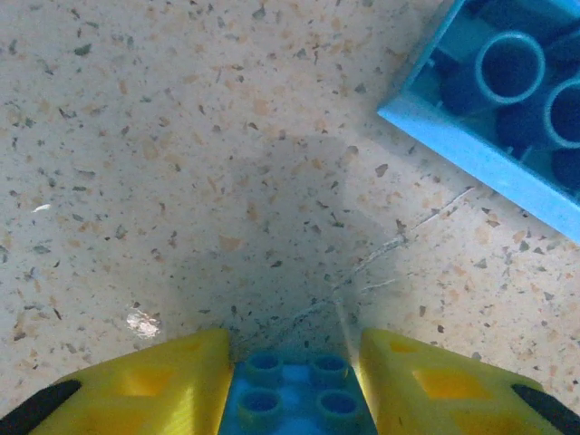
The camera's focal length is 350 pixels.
the four-stud blue brick at (292, 399) depth from viewpoint (mm) = 77
camera-nearest of the overturned blue brick at (489, 100) and point (131, 297) = overturned blue brick at (489, 100)
point (449, 207) depth (from camera) (mm) = 90
point-to-point distance the four-stud blue brick at (292, 399)–the overturned blue brick at (489, 100) (mm) = 73
point (170, 246) range from camera (mm) = 91
point (227, 346) depth (from camera) (mm) = 91
d(point (224, 161), point (14, 63)) (mm) = 57
Euclidean point (170, 246)–point (131, 297) (mm) = 17
